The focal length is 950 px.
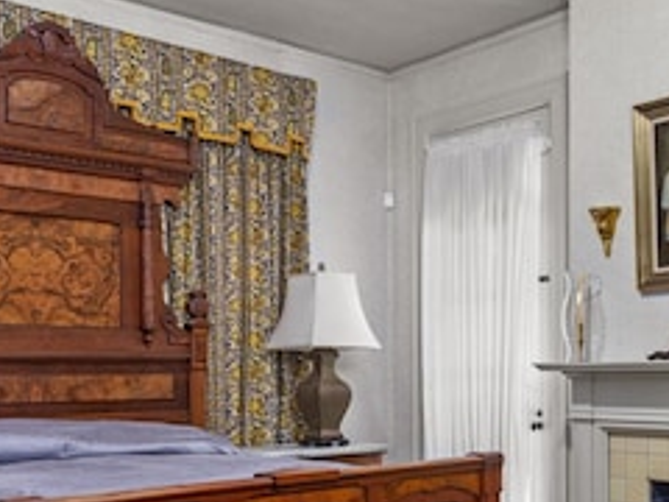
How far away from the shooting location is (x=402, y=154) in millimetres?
5375

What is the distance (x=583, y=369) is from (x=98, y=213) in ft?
7.25

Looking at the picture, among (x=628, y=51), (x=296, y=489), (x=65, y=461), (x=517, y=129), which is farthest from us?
(x=517, y=129)

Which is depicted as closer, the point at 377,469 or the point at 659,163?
the point at 377,469

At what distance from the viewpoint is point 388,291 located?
17.5 feet

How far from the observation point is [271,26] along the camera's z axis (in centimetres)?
489

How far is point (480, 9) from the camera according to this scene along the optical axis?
459cm

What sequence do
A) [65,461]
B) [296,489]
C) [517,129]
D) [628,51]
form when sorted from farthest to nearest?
[517,129] → [628,51] → [65,461] → [296,489]

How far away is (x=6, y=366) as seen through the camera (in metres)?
4.01

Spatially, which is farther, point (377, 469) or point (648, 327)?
point (648, 327)

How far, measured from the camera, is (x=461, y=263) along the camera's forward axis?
490 centimetres

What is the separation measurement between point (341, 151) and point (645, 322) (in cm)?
208

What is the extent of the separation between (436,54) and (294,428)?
2.10m

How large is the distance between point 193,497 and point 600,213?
236cm

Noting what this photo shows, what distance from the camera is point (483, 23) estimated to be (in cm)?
476

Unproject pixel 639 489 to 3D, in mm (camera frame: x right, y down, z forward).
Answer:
(1239, 962, 3669)

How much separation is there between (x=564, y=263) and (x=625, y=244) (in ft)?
1.55

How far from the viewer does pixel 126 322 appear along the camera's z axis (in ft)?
14.3

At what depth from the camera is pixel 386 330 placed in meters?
5.29

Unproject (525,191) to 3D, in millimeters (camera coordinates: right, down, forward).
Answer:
(927, -281, 4591)

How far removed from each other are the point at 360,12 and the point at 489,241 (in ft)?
4.05

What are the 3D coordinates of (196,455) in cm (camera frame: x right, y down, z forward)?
(-49, 73, 339)

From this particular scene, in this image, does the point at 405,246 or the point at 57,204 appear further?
the point at 405,246
